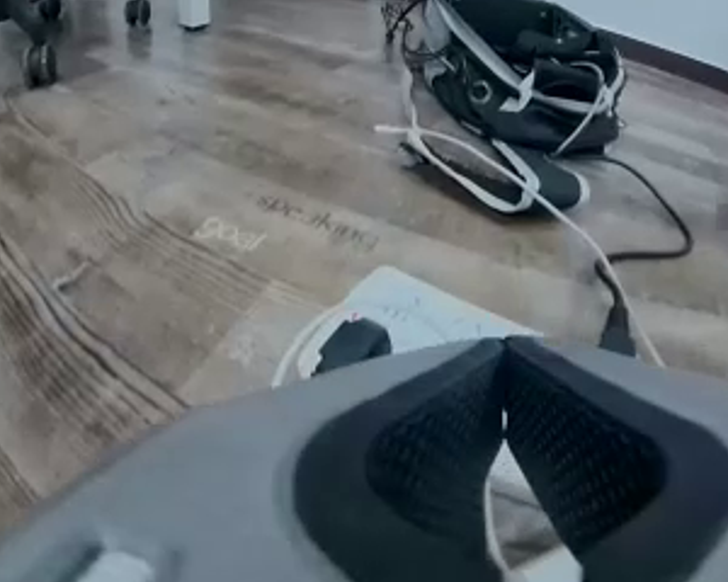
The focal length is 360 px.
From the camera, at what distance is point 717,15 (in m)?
0.641

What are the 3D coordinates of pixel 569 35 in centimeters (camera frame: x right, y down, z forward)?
(38.8, -50.6, 53.2)

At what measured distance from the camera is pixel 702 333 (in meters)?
0.233

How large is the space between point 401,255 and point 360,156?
6.28 inches

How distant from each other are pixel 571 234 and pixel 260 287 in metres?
0.281

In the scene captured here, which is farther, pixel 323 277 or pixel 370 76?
pixel 370 76

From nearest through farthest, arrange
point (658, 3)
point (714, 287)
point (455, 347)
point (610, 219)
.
point (455, 347) < point (714, 287) < point (610, 219) < point (658, 3)

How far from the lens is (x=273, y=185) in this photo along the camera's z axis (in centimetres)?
37.0

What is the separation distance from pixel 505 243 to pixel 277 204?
0.697ft

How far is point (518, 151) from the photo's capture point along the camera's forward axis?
37.8cm

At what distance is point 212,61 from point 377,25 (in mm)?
504

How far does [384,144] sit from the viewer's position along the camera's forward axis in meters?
0.425

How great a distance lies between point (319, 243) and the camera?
319 millimetres

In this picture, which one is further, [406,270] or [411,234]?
[411,234]

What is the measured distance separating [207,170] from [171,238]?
0.100m

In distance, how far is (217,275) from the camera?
29.8 cm

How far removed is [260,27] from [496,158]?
0.718 m

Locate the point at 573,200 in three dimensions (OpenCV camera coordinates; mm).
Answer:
(196, -79, 303)

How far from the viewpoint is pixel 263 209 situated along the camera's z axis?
34.6cm

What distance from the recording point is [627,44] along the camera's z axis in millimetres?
906

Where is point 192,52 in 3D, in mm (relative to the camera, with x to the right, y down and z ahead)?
(-363, -417, 628)

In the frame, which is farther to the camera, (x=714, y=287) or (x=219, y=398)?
(x=714, y=287)

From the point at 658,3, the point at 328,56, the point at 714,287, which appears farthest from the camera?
the point at 658,3
